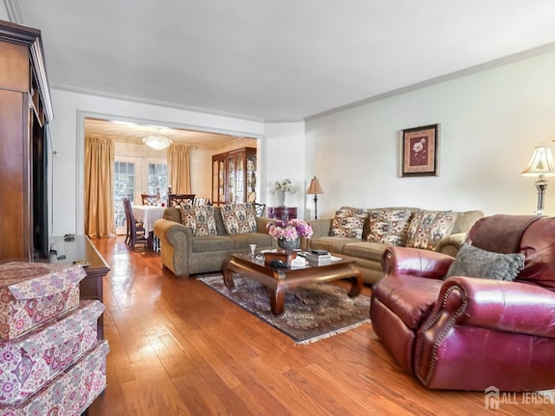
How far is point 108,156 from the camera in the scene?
746 centimetres

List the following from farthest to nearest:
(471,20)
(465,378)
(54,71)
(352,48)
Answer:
(54,71)
(352,48)
(471,20)
(465,378)

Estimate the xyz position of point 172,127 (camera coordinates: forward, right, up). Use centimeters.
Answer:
(526, -173, 132)

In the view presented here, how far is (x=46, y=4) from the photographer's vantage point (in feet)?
8.12

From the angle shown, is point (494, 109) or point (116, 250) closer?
point (494, 109)

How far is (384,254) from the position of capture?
250 centimetres

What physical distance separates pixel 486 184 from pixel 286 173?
3.39 m

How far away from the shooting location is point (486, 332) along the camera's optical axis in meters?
1.61

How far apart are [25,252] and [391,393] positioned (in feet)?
6.31

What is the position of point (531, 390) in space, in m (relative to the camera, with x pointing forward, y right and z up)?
(1.68, 1.34, -0.96)

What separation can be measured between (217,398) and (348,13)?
2.79 metres

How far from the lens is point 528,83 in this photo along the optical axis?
10.5 feet

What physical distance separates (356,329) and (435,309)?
90cm

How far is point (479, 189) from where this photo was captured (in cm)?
359

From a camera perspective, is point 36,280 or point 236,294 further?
point 236,294

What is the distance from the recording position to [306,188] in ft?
19.9

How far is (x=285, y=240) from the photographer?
2967mm

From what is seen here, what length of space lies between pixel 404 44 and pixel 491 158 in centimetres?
158

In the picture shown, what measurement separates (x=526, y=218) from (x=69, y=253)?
3158 mm

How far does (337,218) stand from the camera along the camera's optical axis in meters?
4.59

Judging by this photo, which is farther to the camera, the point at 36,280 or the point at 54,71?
the point at 54,71

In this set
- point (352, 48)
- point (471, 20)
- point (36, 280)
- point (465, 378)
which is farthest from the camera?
point (352, 48)

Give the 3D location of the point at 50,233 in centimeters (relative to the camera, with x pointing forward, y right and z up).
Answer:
(264, -187, -21)
